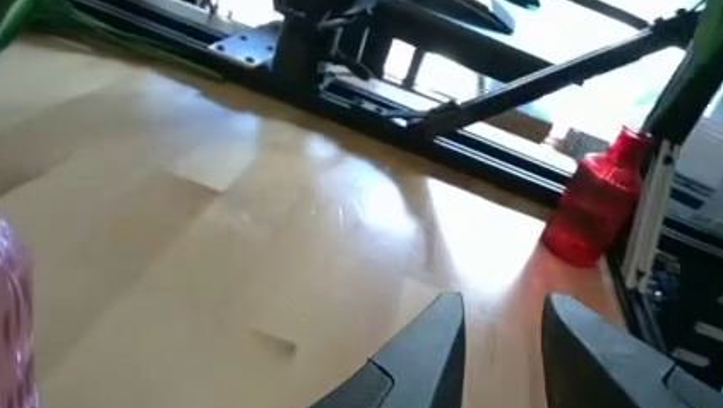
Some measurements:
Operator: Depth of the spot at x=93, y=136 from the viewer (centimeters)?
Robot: 42.3
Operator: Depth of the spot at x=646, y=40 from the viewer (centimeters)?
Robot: 46.9
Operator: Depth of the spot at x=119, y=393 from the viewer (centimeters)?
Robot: 25.5
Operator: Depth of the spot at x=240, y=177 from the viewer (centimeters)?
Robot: 43.5
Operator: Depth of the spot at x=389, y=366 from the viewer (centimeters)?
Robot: 7.4
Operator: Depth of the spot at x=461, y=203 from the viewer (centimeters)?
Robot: 51.2
